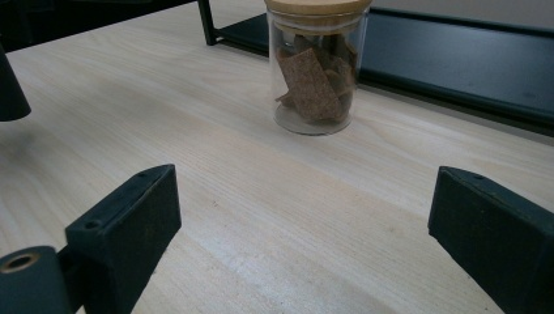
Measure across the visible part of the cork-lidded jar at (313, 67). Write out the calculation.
Actual span ~ 5.8 cm
Opposite edges: (272, 67), (358, 67)
Apparent span = 358 - 272 = 86 px
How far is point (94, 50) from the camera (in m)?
0.37
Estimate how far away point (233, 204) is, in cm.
16.3
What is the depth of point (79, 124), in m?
0.23
